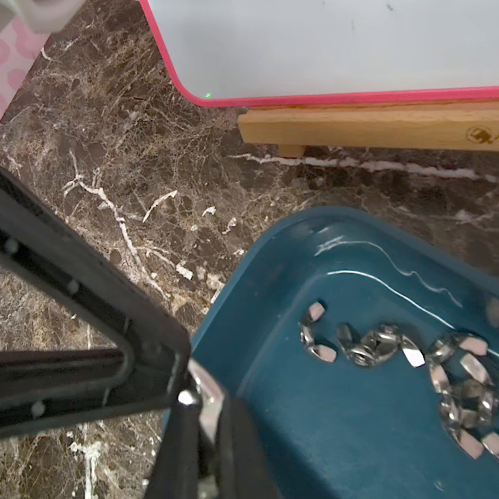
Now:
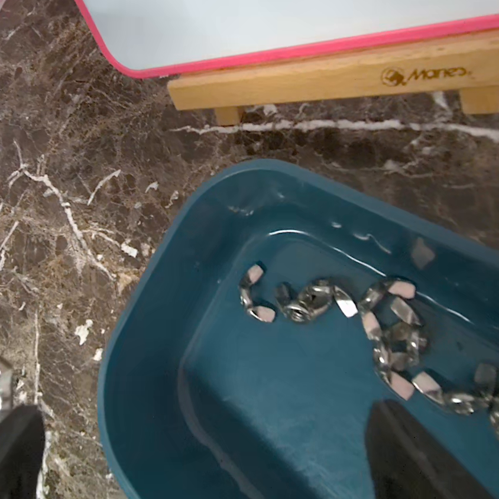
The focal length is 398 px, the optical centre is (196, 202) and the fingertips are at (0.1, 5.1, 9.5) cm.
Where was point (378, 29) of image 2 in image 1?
[465, 84]
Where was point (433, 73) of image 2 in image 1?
out of view
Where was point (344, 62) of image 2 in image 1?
[428, 116]
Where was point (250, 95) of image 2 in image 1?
[323, 136]
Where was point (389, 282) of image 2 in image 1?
[460, 336]
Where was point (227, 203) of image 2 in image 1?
[297, 242]
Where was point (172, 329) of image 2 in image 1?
[231, 358]
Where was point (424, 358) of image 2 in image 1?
[496, 419]
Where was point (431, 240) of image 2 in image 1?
out of view
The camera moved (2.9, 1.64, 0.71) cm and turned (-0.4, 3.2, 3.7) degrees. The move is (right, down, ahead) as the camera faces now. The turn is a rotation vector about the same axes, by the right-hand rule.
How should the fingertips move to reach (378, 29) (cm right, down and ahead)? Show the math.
In image 1: (465, 84)
Lens distortion: small
Without the rotation = (465, 84) rotated by (0.4, -3.2, -3.7) degrees = (426, 69)
Shift in x = 426 - 378 = 48 px
Pixels from centre = 426 - 196 = 230 px
Depth = (focal length * move right - pixels from centre * move ahead) / shift = (398 * 2.9 - 230 * 0.71) / 48 = (1154.2 - 163.3) / 48 = 990.9 / 48 = 20.6 cm
Right of the camera: about 9.4 cm
Down from the camera: about -8.4 cm
From the fingertips = (right, down, depth) - fingertips = (9.4, -8.4, 20.6) - (0.1, 5.1, 9.5) = (9.3, -13.5, 11.1) cm
Between the fingers? no
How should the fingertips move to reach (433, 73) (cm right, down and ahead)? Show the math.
In image 1: out of view, so can't triangulate
Depth by eye: about 18.4 cm
Right of the camera: about 11.0 cm
Down from the camera: about -5.6 cm
From the fingertips = (right, down, depth) - fingertips = (11.0, -5.6, 18.4) - (0.1, 5.1, 9.5) = (10.9, -10.7, 8.9) cm
Between the fingers? no
